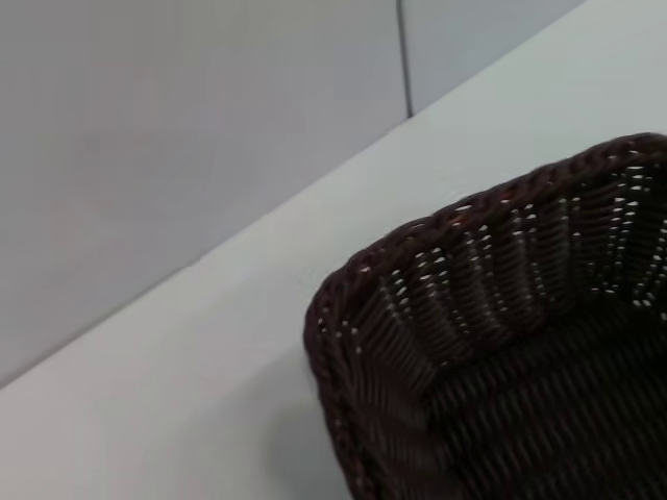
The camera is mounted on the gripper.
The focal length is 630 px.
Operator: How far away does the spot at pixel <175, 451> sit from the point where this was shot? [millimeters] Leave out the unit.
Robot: 413
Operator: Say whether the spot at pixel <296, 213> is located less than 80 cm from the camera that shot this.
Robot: Yes.
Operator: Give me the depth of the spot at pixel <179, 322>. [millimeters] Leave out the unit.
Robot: 460
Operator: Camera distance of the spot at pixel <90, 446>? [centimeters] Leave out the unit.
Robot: 43
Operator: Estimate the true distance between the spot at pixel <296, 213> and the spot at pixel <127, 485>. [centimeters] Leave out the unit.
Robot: 22
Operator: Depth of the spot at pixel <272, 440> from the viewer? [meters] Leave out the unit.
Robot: 0.41
